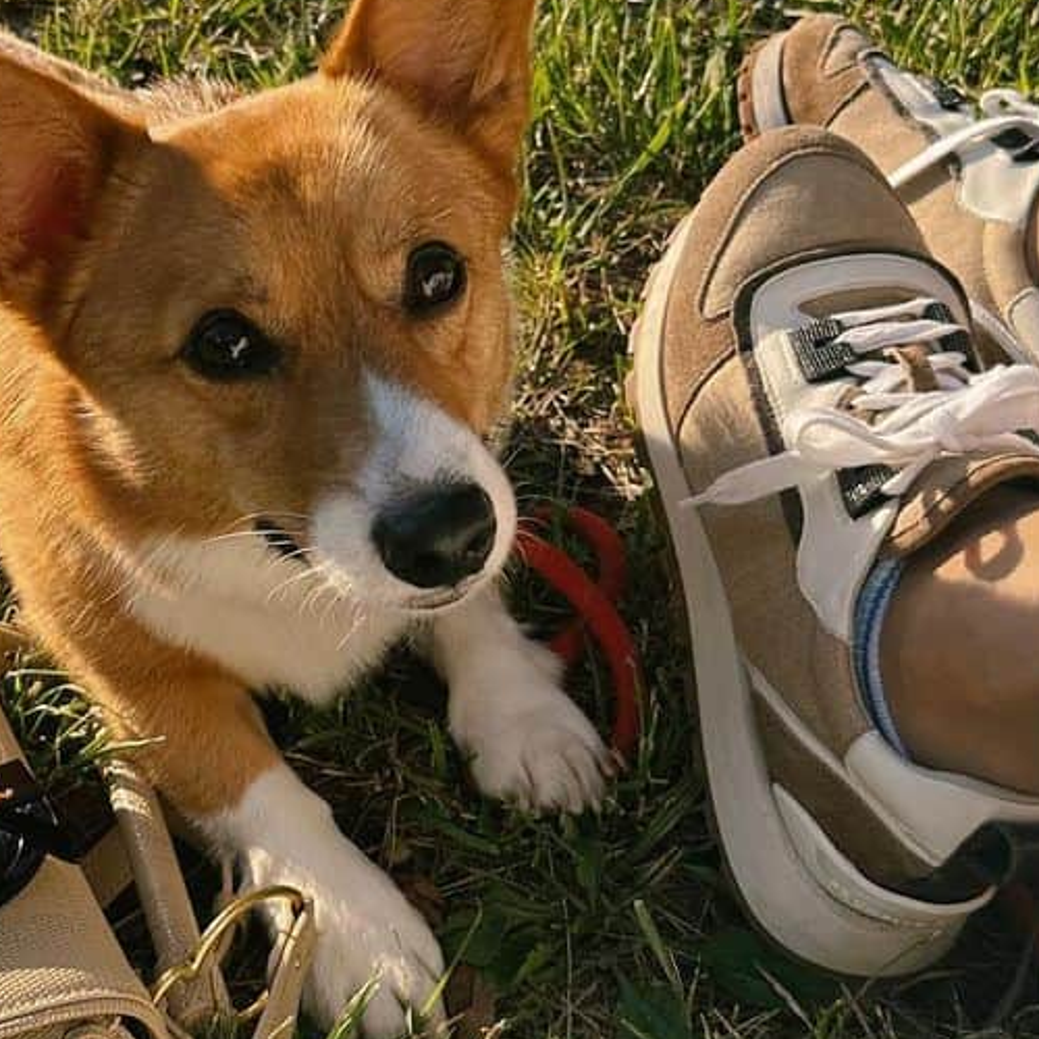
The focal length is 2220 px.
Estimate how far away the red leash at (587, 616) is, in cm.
83.3
